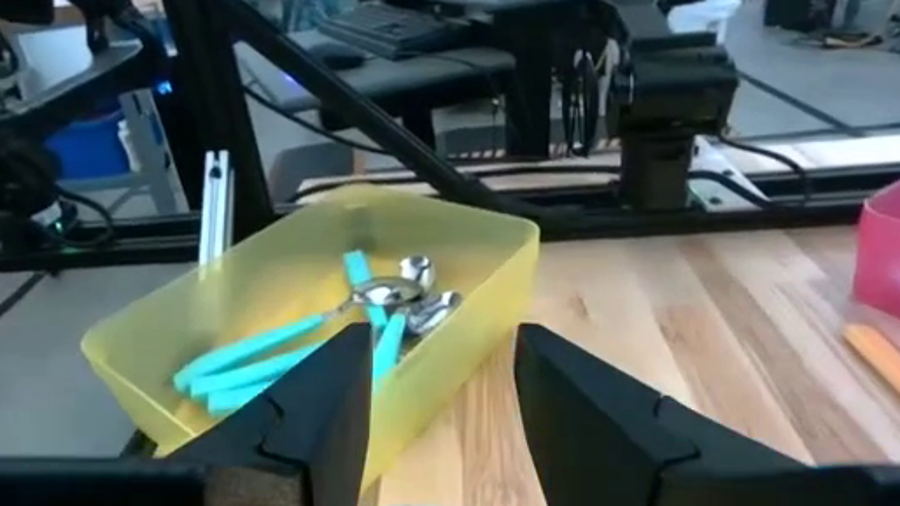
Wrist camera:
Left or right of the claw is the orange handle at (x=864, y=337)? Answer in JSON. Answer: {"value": "right"}
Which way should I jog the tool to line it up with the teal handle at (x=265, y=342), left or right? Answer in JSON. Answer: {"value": "left"}
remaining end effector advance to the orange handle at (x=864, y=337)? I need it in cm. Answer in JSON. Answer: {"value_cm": 20.3}
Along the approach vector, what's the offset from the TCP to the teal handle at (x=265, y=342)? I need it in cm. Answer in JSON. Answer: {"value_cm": 26.0}
